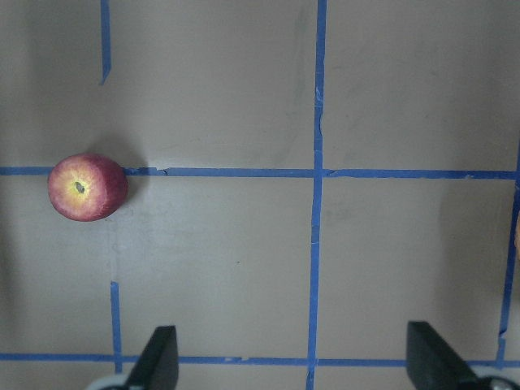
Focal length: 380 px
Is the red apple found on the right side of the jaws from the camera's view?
No
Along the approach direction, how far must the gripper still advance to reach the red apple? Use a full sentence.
Only counting the approach direction, the red apple is forward of the fingertip plane by 9.1 inches.
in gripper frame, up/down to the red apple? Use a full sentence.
Looking through the wrist camera, the vertical separation between the gripper's forward line and the red apple is 1.8 inches up.
